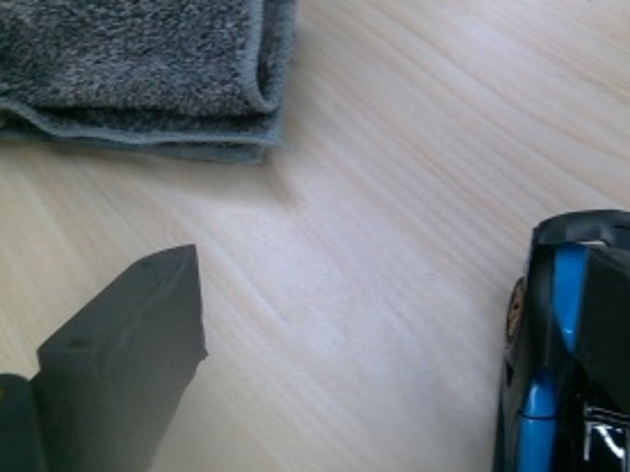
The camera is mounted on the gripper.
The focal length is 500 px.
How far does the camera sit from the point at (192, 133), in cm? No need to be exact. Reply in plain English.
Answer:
It's roughly 20cm from the lens.
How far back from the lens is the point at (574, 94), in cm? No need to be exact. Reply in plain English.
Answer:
It's 21cm away.
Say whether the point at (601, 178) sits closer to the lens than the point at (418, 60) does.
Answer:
yep
